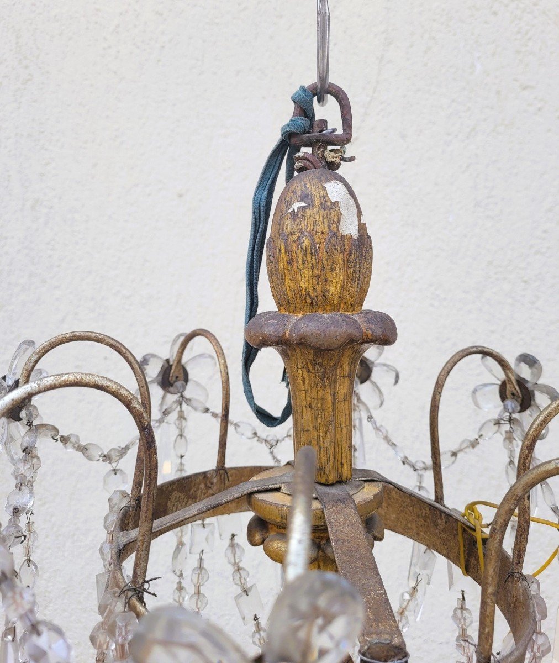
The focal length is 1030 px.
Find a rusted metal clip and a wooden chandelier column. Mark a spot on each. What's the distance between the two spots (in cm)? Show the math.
Rusted metal clip: at (321, 133), depth ~ 71.2 cm
Wooden chandelier column: at (321, 311), depth ~ 67.2 cm
Difference in the image plane ~ 12.4 cm
Depth difference = 71.2 - 67.2 = 4.0 cm
Straight-line distance = sqrt(difference in the image plane**2 + depth difference**2) = sqrt(12.4**2 + 4.0**2) = 13.0 cm
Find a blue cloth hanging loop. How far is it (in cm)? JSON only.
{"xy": [260, 239], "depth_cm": 74.8}
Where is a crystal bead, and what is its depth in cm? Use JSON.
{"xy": [19, 361], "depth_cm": 72.3}
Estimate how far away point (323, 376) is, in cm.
68.0
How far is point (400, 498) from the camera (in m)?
0.728
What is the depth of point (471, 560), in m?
0.712
